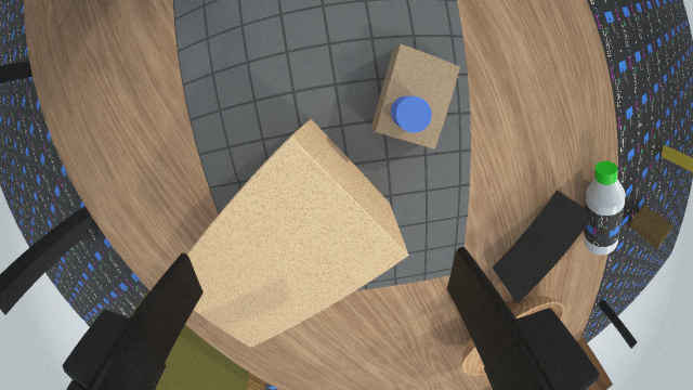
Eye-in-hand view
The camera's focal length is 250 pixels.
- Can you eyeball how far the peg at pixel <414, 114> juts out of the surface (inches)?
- 0.7 inches
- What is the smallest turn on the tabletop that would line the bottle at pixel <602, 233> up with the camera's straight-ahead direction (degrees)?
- 28°
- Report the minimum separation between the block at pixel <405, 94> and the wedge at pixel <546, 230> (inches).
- 6.5 inches
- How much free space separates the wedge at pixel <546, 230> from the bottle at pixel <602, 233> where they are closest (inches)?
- 1.0 inches
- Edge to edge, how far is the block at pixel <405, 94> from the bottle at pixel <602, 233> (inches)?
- 8.2 inches
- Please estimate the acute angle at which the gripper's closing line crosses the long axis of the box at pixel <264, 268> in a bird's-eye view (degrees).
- 41°
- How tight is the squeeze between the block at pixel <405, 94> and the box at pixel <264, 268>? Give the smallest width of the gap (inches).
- 1.2 inches
